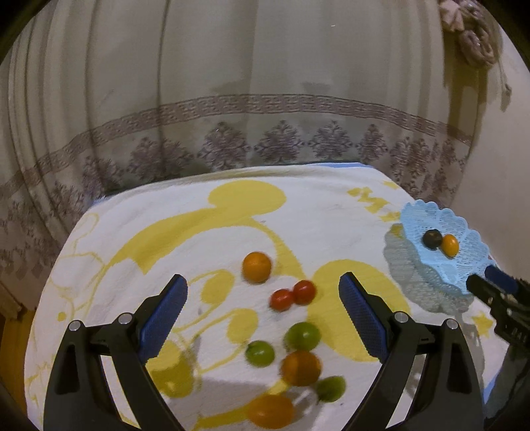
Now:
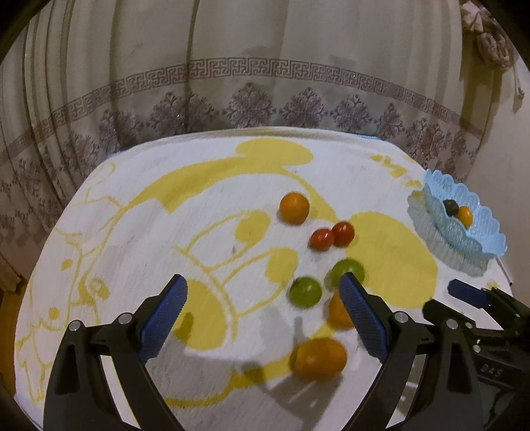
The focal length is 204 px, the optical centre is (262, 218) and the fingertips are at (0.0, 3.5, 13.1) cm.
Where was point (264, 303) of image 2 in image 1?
[224, 361]
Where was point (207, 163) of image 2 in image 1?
[179, 217]
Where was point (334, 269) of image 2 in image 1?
[292, 329]
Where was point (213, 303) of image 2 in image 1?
[182, 360]
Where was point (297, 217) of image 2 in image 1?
[258, 277]
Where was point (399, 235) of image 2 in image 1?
[371, 281]
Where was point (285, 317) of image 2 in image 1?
[242, 374]
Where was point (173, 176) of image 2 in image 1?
[148, 232]
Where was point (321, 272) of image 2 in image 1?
[280, 332]
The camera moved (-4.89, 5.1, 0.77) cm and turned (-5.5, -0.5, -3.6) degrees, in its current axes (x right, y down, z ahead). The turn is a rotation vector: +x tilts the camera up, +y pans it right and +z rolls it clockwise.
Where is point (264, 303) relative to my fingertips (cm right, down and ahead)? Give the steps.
In image 1: (224, 361)
Lens distortion: too large to triangulate
Depth ~ 18.2 cm
Right of the camera ~ 0.1 cm
Down from the camera ~ 8.0 cm
Offset = (right, down, depth) - fingertips = (0.1, 8.0, 18.2) - (0.0, 3.5, 13.1) = (0.1, 4.5, 5.1) cm
Between the fingers? no
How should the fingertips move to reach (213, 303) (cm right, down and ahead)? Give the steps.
In image 1: (182, 360)
Lens distortion: too large to triangulate
Depth ~ 17.7 cm
Right of the camera ~ -4.6 cm
Down from the camera ~ 8.0 cm
Offset = (right, down, depth) - fingertips = (-4.6, 8.0, 17.7) - (0.0, 3.5, 13.1) = (-4.6, 4.5, 4.6) cm
Between the fingers? no
